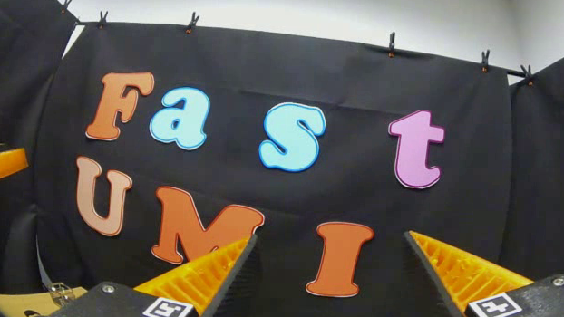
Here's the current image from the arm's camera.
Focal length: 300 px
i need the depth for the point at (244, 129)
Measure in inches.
32.6
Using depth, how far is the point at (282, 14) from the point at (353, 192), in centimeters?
166.1
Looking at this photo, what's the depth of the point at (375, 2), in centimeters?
173.1
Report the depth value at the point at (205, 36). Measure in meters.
0.958
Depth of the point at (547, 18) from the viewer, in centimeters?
115.7
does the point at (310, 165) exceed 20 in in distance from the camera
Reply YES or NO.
YES.
